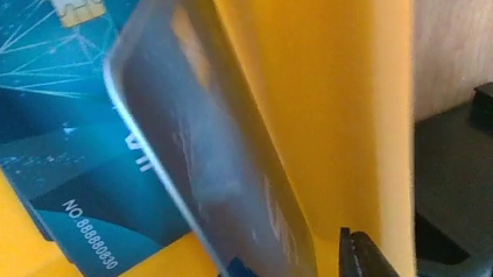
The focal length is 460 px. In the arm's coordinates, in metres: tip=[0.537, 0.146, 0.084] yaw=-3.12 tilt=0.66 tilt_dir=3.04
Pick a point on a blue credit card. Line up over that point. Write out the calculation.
Blue credit card: pixel (270, 257)
Going straight down, the gripper lands at: (180, 119)
Offset right in the image ≈ -0.012 m (as if seen from straight overhead; perspective puts the point's pixel right of the landing spot)
Offset up in the image ≈ 0.013 m (as if seen from straight overhead; perspective puts the point's pixel below the landing spot)
Image right, in the arm's axes = (cos(yaw), sin(yaw)) = (cos(-3.12), sin(-3.12)) = (-1.000, -0.022)
Image up, in the arm's axes = (-sin(yaw), cos(yaw)) = (0.022, -1.000)
Move = offset right × image right + offset up × image up = -0.012 × (-1.000, -0.022) + 0.013 × (0.022, -1.000) = (0.012, -0.013) m
Goal = tip + move = (0.537, 0.146) + (0.012, -0.013) = (0.549, 0.133) m
Distance to move = √(0.012² + (-0.013)²) = 0.018 m
Lined up to begin with (within 0.02 m)? 0.018 < 0.02, so yes
